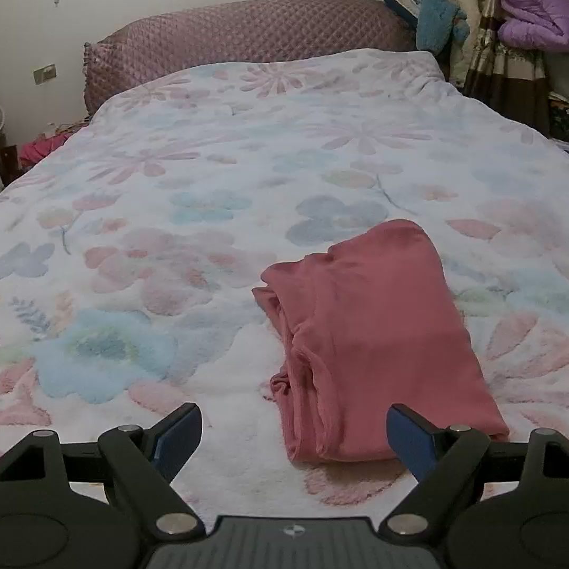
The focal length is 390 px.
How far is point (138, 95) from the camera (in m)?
1.577
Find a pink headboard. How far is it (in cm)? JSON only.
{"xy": [269, 30], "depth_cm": 168.4}
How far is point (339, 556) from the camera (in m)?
0.054
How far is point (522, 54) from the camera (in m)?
1.319
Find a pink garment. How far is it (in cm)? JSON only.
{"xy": [365, 317], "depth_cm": 36.6}
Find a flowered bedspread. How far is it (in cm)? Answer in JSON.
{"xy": [93, 300], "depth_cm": 47.6}
